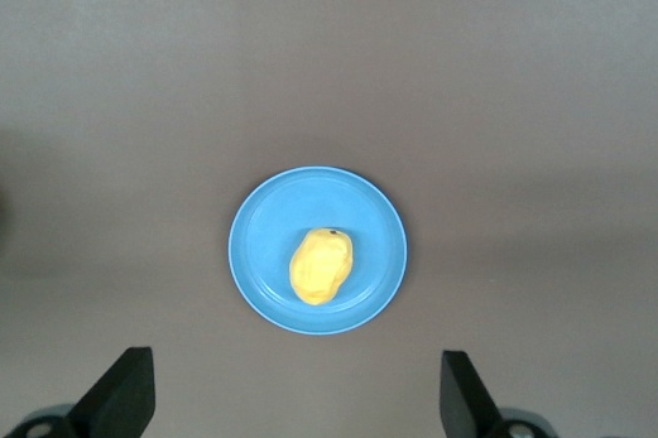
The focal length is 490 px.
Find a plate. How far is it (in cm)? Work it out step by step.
Pixel: (301, 200)
Opposite edges: (229, 250), (407, 250)
Span in pixels = 407 - 229 = 178 px
True span ≈ 20.1 cm
Depth = focal length × true span / span in pixels = 490 × 20.1 / 178 = 55.3 cm
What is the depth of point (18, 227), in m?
0.567
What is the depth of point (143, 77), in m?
0.527
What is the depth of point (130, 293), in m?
0.581
